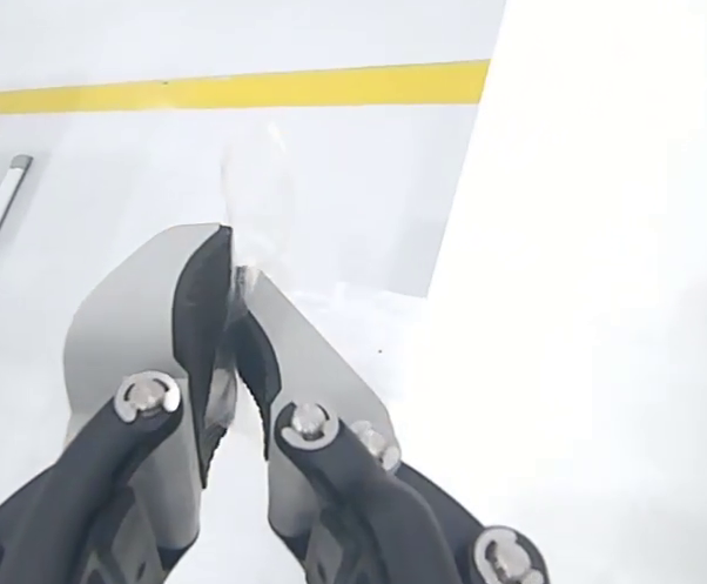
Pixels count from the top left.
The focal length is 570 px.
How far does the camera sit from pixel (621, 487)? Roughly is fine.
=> 0.31 meters
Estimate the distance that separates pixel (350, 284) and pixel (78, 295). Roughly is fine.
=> 0.71 meters
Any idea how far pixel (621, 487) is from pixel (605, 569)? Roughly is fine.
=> 0.04 meters
